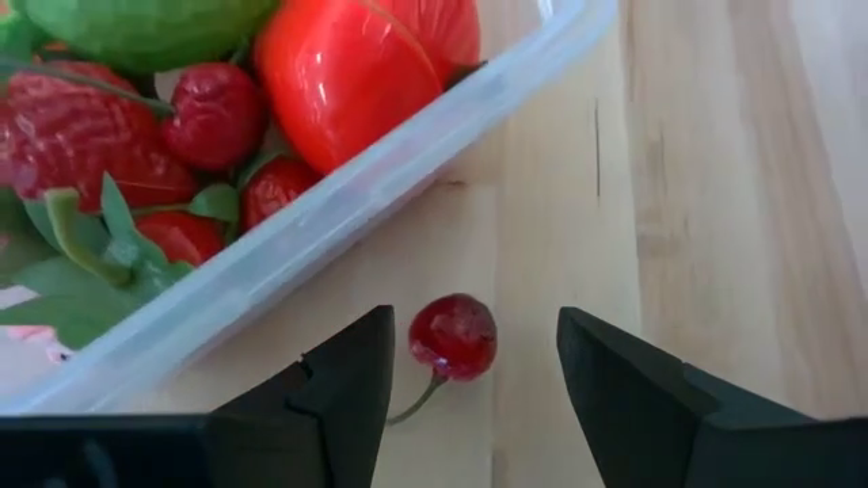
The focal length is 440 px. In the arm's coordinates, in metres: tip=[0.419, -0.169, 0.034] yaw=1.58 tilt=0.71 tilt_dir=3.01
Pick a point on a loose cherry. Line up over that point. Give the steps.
Loose cherry: at (455, 336)
Where the gripper would land: (474, 329)
Gap right in the image ≈ -0.005 m
Gap up in the image ≈ -0.002 m
Image right, in the arm's axes = (cos(yaw), sin(yaw)) = (cos(1.58), sin(1.58)) = (-0.009, 1.000)
Image up, in the arm's axes = (-sin(yaw), cos(yaw)) = (-1.000, -0.009)
Move = gap right · image right + gap up · image up = -0.005 · (-0.009, 1.000) + (-0.002) · (-1.000, -0.009) = (0.002, -0.005) m
New position = tip + move = (0.419, -0.169) + (0.002, -0.005) = (0.421, -0.174) m
Distance to move = √(0.002² + (-0.005)²) = 0.005 m
Lined up before moving (within 0.02 m)? 0.005 < 0.02, so yes
